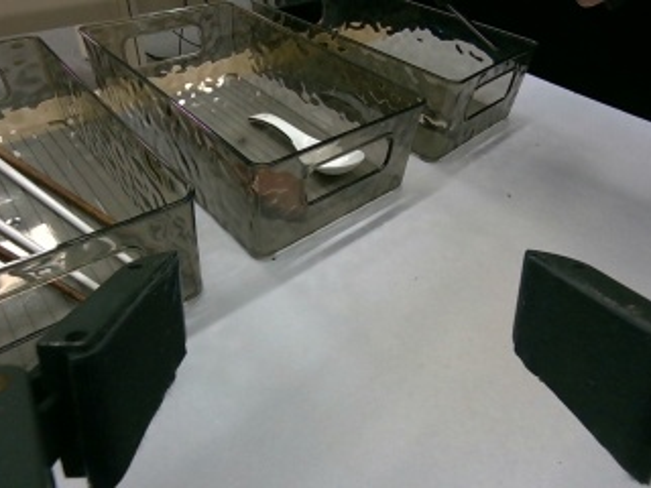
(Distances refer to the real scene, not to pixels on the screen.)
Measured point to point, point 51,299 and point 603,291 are 0.273 m apart.
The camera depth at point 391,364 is 0.248 m.
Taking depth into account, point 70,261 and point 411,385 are 0.180 m apart.
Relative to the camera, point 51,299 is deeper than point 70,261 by 0.062 m.
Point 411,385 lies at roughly 0.240 m from the camera.
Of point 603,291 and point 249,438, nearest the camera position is point 603,291.
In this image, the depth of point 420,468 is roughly 0.209 m.
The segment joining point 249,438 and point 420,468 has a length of 0.082 m.
